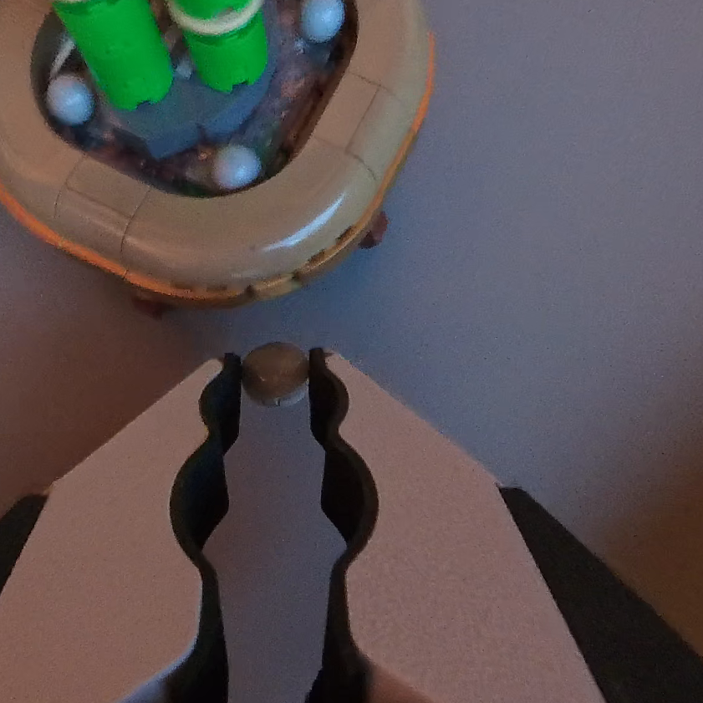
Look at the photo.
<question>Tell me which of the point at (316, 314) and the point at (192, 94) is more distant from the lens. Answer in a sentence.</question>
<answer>The more distant is the point at (316, 314).</answer>
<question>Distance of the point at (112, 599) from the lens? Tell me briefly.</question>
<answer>About 0.074 meters from the camera.</answer>
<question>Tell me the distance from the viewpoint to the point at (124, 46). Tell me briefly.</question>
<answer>Maybe 0.124 meters.</answer>
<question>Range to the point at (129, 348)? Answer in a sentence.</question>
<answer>It's 0.182 meters away.</answer>
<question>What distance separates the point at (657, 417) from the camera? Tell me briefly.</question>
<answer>Roughly 0.184 meters from the viewpoint.</answer>
